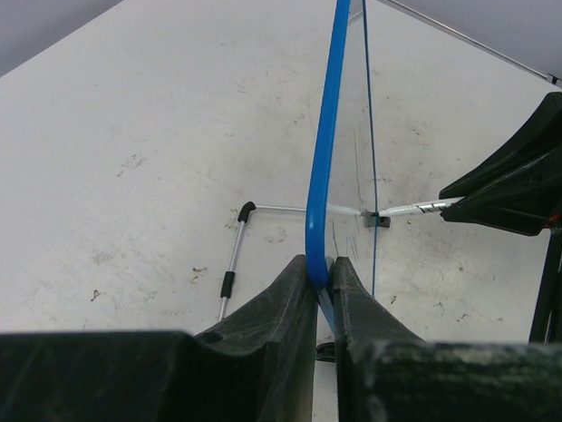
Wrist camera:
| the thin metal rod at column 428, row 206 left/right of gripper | right |
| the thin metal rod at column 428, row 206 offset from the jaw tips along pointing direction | 14.1 cm |
